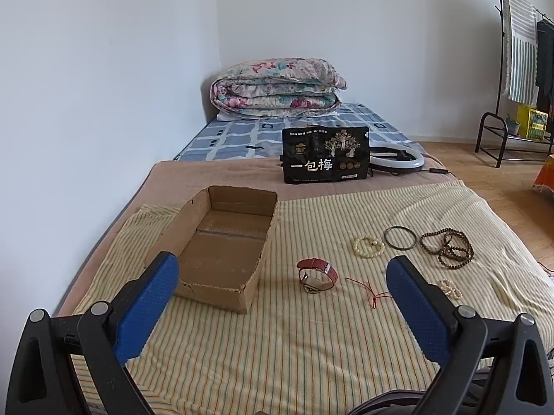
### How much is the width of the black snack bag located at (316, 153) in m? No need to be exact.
0.15 m

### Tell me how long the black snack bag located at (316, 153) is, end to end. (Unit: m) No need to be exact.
0.24 m

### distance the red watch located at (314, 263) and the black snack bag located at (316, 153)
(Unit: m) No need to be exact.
0.37 m

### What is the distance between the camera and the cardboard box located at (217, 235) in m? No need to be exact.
0.49 m

